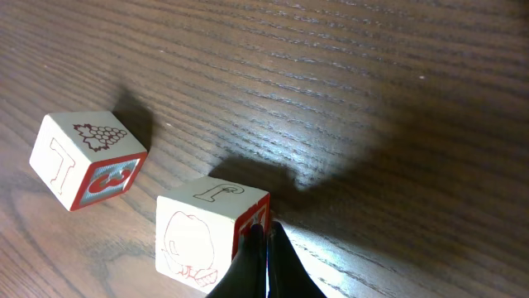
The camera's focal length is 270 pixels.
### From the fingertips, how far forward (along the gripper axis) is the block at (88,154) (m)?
0.021

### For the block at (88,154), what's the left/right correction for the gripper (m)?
left by 0.068

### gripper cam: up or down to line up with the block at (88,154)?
up

